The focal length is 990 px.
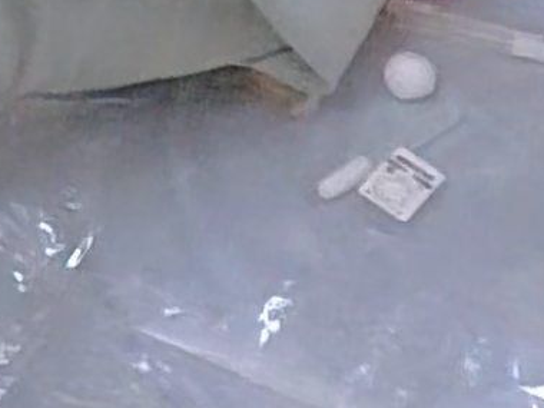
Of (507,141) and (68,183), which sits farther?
(507,141)

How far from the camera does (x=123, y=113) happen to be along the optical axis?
0.547 meters

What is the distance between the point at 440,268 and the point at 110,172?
176 mm

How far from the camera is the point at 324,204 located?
520 millimetres

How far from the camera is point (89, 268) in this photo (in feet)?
1.573

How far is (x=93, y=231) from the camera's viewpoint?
0.492 m

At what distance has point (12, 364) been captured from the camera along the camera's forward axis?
1.460 ft

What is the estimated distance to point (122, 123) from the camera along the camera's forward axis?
542mm

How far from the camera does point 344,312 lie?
0.478m

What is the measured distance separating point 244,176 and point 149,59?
0.259 ft

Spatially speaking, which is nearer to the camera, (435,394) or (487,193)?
(435,394)

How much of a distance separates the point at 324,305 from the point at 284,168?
89mm

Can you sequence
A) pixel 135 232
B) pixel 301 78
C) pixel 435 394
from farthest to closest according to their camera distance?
pixel 301 78 → pixel 135 232 → pixel 435 394

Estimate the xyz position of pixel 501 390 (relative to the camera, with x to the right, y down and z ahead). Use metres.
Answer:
(0.104, 0.084, 0.451)

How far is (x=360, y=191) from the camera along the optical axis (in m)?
0.520

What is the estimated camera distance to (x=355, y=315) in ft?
1.562

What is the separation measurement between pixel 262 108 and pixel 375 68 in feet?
0.234

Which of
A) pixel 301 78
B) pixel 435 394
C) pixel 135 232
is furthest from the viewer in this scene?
pixel 301 78

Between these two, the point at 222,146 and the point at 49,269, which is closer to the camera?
the point at 49,269

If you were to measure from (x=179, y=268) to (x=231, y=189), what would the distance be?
0.058 meters

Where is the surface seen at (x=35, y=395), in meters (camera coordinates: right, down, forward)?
(-0.106, 0.085, 0.436)

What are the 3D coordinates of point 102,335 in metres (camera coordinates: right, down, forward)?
(-0.079, 0.061, 0.458)

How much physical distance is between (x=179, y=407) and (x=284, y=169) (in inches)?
5.98
